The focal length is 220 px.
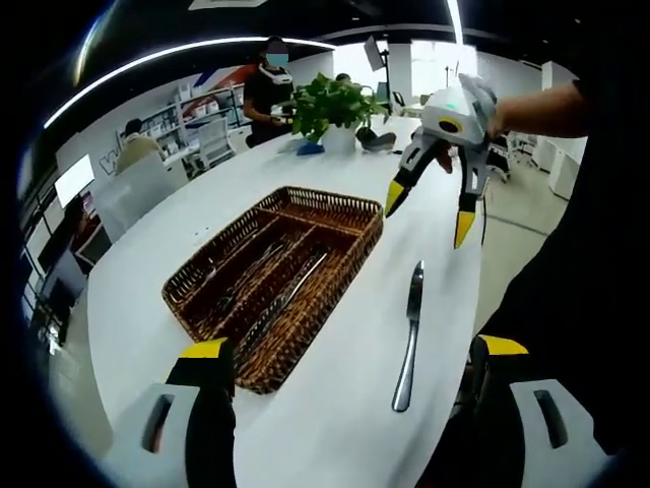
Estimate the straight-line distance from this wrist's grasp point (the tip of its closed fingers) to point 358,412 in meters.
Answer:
0.13

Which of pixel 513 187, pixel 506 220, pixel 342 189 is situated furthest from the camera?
pixel 513 187

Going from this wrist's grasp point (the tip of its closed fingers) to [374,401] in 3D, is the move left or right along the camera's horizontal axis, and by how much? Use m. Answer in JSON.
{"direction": "right", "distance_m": 0.033}

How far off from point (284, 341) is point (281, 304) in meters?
0.09

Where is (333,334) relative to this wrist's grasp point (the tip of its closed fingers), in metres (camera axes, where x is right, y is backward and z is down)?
(-0.012, -0.130, 0.055)

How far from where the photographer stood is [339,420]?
0.569 ft

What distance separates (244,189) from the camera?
0.62 m

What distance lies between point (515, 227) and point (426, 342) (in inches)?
76.76

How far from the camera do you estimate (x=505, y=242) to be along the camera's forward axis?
1.38 meters

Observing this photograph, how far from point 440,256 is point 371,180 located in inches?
12.69

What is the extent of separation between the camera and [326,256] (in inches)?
13.90

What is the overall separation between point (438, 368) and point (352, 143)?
801mm

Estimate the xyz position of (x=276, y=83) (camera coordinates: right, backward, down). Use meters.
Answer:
(-0.453, -1.040, -1.094)

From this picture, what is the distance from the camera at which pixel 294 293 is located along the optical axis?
0.978 ft

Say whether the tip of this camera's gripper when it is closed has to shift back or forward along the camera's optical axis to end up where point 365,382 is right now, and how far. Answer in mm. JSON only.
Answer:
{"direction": "forward", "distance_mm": 81}

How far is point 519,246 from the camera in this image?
1.32 meters

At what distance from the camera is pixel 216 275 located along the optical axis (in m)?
0.29

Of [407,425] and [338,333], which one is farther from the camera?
[338,333]

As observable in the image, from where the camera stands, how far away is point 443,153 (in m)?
0.24

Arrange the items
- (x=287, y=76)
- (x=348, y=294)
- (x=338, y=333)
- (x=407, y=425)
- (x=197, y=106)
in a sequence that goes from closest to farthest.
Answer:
1. (x=407, y=425)
2. (x=338, y=333)
3. (x=348, y=294)
4. (x=287, y=76)
5. (x=197, y=106)

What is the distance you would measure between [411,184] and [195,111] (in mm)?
5359

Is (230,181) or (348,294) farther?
(230,181)

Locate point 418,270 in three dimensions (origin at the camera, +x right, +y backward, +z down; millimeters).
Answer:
(112, -315, 31)

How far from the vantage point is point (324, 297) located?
0.25 m

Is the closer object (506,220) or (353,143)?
(353,143)

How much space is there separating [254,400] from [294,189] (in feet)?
1.36

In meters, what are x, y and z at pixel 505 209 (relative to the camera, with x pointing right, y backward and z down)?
(1.606, -1.695, -0.408)
